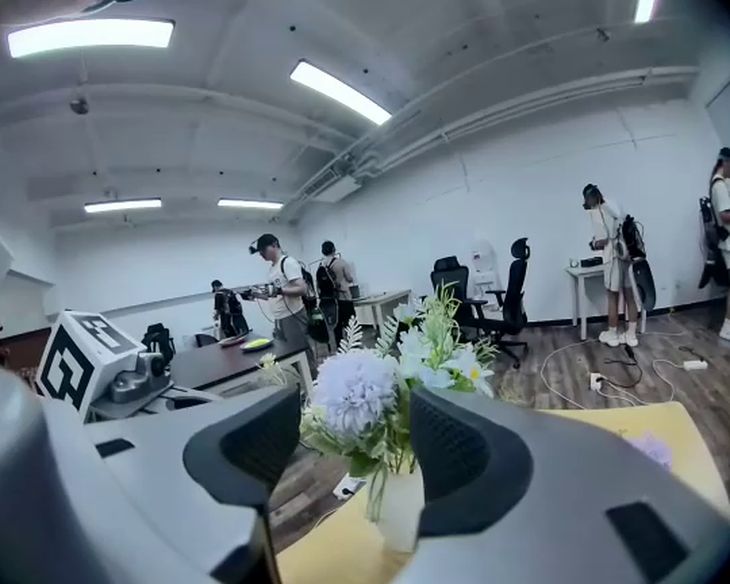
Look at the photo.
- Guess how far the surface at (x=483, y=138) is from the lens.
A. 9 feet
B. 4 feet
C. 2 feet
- A
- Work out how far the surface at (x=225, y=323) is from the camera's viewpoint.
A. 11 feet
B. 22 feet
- A
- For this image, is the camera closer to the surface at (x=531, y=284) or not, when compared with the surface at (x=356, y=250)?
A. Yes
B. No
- A
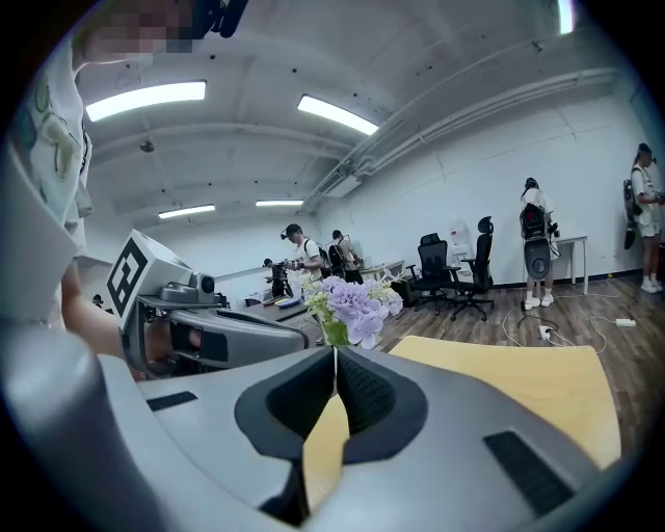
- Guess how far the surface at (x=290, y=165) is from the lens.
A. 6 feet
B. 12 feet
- B
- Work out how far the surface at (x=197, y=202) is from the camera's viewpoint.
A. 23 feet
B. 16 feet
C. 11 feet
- C
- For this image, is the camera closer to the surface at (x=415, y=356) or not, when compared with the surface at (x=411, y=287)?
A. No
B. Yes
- B
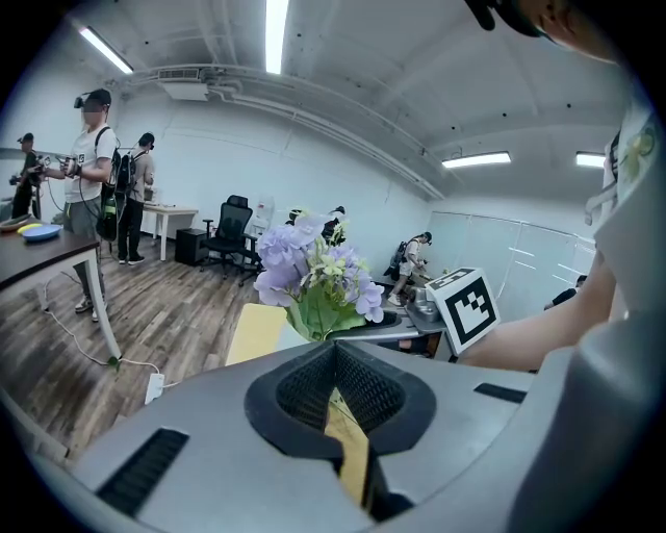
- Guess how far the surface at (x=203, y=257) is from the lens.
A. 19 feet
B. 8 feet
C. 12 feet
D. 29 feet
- B
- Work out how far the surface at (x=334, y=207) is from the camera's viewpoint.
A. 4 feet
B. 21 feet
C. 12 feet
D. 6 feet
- C
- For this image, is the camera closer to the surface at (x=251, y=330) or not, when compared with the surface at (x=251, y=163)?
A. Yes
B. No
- A
